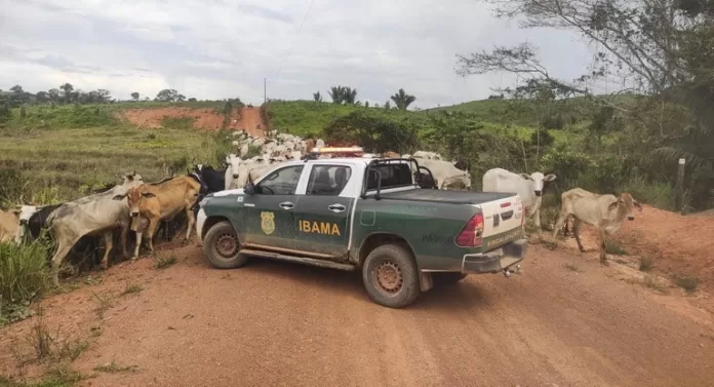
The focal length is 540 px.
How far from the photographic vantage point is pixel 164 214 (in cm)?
1082

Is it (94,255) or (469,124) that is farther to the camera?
(469,124)

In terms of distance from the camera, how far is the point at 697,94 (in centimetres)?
1504

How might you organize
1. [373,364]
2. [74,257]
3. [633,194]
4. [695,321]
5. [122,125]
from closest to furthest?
[373,364] → [695,321] → [74,257] → [633,194] → [122,125]

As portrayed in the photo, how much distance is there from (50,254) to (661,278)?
10.4 meters

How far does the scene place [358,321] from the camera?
6348 mm

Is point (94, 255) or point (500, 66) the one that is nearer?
point (94, 255)

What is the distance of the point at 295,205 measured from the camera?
298 inches

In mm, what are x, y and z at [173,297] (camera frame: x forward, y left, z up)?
(7312, 2459, -1391)

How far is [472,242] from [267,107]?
175 ft

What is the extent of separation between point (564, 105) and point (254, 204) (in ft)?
50.1

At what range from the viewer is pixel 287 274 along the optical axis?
26.9ft

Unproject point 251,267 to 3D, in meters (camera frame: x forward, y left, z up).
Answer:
(8.57, 1.65, -1.16)

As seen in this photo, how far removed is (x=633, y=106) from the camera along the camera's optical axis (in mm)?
18672

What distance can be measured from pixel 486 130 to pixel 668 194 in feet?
27.2

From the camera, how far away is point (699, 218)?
12.4 metres

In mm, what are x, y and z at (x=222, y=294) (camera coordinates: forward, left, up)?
(7293, 1807, -1346)

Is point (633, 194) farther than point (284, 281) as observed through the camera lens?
Yes

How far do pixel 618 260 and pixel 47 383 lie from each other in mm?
9305

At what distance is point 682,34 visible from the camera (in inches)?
635

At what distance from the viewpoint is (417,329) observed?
6180 mm

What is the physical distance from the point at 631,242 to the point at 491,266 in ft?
22.7

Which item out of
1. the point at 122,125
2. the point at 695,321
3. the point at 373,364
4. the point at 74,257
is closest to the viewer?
the point at 373,364
